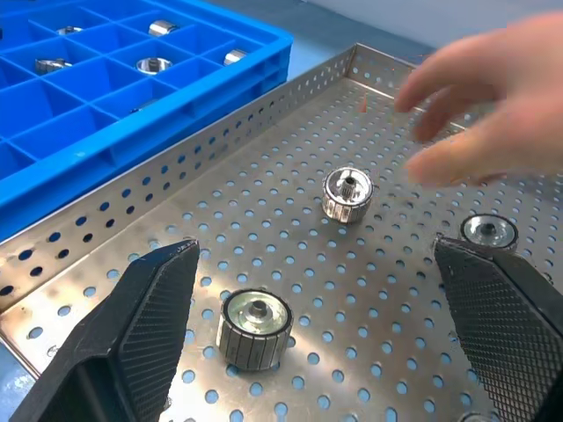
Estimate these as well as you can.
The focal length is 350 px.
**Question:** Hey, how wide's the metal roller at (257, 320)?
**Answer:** Roughly 0.037m.

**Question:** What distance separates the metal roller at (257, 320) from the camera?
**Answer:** Roughly 0.181m.

